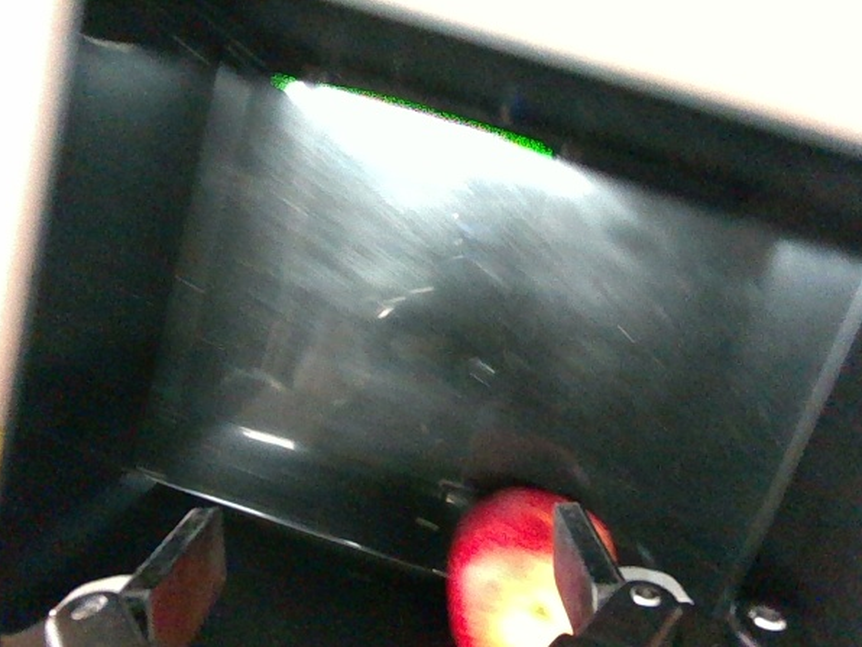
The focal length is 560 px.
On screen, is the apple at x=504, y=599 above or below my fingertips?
below
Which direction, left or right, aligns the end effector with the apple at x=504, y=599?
right
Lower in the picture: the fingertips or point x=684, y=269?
the fingertips
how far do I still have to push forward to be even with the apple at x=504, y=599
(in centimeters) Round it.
6 centimeters
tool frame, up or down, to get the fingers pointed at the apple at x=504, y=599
down
